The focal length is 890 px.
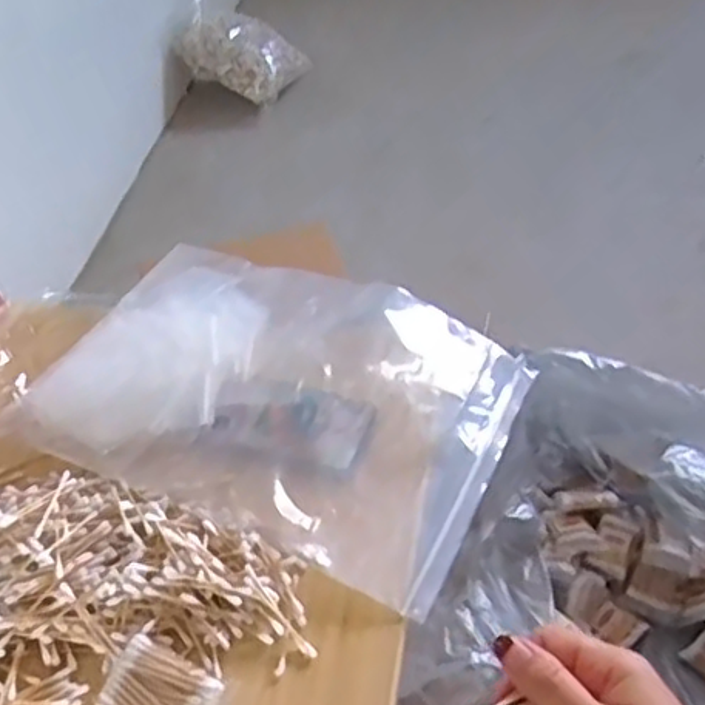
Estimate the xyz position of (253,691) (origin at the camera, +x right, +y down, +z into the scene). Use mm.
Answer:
(-65, 223, 591)

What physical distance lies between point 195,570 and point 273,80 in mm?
1784

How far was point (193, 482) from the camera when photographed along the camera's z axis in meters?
0.712

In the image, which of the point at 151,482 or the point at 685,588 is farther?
the point at 685,588

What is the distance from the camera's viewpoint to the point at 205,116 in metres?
2.179

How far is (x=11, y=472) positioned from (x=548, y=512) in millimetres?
719

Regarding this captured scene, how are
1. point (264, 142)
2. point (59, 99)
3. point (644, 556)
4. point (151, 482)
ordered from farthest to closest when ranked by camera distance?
point (264, 142) → point (59, 99) → point (644, 556) → point (151, 482)

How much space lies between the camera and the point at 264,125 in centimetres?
225.7

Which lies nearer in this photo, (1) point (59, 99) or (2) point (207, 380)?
(2) point (207, 380)

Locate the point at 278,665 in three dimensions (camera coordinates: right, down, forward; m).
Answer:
(-0.050, 0.210, 0.601)

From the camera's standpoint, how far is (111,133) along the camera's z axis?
206.5 cm

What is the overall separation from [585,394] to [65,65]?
1.451m

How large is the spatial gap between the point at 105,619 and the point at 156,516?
7.8 cm

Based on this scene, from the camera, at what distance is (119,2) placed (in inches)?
79.99

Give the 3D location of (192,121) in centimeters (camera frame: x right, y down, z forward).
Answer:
(-39.5, -56.9, 216.4)

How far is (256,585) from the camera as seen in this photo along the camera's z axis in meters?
0.623

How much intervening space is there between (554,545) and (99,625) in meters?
0.683

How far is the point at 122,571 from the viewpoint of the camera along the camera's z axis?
0.630 meters

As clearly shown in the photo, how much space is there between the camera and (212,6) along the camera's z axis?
216.1cm

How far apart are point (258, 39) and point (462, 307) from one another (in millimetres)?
891

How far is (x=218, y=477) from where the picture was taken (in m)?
0.712

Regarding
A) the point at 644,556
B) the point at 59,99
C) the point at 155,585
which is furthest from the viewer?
the point at 59,99

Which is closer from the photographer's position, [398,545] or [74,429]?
[398,545]
